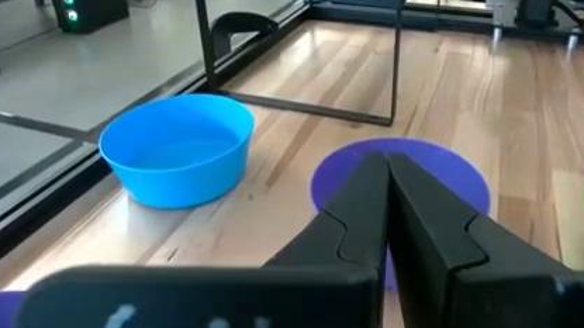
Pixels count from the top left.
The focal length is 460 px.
> Before the grasp: does the blue bowl at (173, 144) fit within a 20 centimeters grip aperture?
yep
> depth of the blue bowl at (173, 144)
The distance from the camera to the blue bowl at (173, 144) comes out to 40.4 centimeters.
